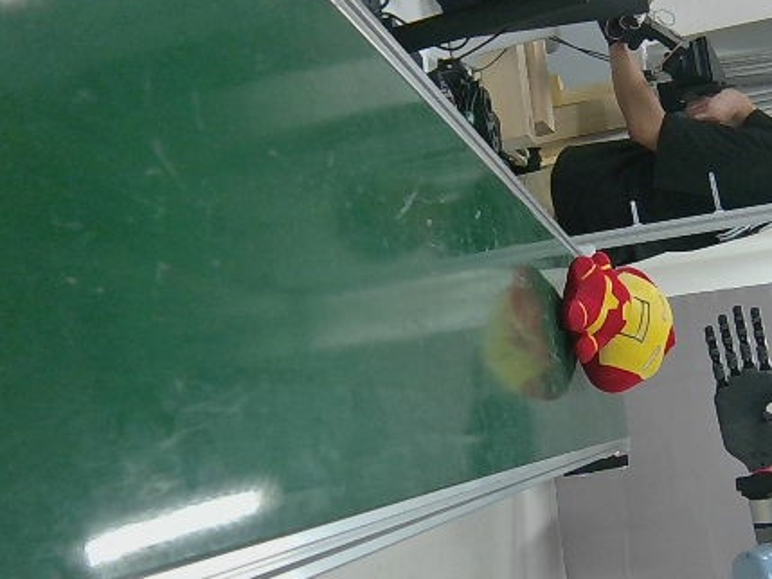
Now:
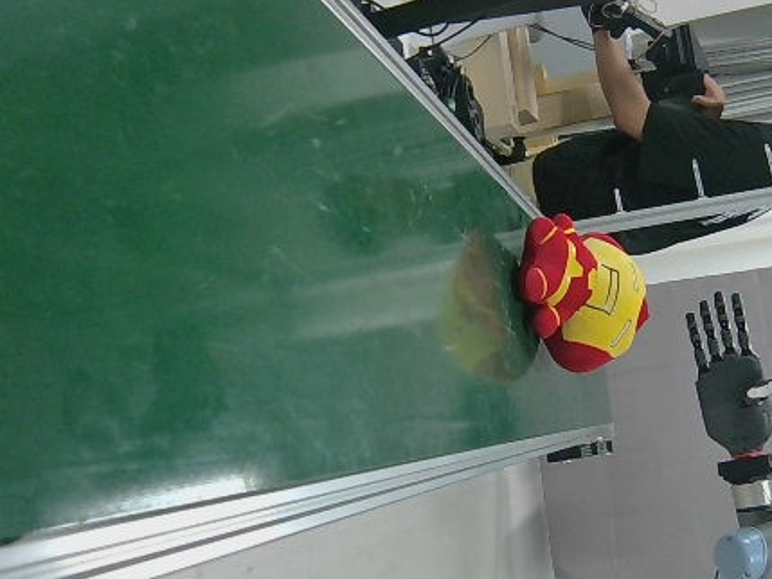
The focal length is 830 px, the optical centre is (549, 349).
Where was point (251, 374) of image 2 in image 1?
[293, 411]
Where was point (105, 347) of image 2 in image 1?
[158, 394]
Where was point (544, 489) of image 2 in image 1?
[558, 503]
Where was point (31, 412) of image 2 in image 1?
[90, 464]
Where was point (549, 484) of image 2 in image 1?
[563, 498]
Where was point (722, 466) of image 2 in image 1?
[740, 481]
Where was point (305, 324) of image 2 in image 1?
[343, 357]
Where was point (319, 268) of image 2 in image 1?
[356, 299]
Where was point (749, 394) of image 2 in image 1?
[768, 409]
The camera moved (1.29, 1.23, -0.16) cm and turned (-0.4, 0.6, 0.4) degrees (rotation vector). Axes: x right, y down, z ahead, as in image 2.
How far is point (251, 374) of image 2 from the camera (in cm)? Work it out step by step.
In image 1: (293, 411)
Lens distortion: small
With the camera's turn undone = (293, 411) rotated by (0.4, -0.6, -0.4) degrees = (284, 407)
Disparity in x = 284 - 251 = 33 px
Pixels from centre = 284 - 549 = -265 px
Depth = (focal length × move right - pixels from centre × move ahead) / disparity = (830 × 1.29 - (-265) × (-0.16)) / 33 = (1070.7 - 42.4) / 33 = 1028.3 / 33 = 31.2 cm
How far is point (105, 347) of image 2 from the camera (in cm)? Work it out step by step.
In image 1: (158, 394)
Lens distortion: small
With the camera's turn undone = (158, 394) rotated by (0.4, -0.6, -0.4) degrees = (148, 391)
Disparity in y = 391 - 347 = 44 px
Pixels from centre = 391 - 349 = 42 px
Depth = (focal length × move down - pixels from centre × move ahead) / disparity = (830 × 1.23 - 42 × (-0.16)) / 44 = (1020.9 - (-6.72)) / 44 = 1027.62 / 44 = 23.4 cm
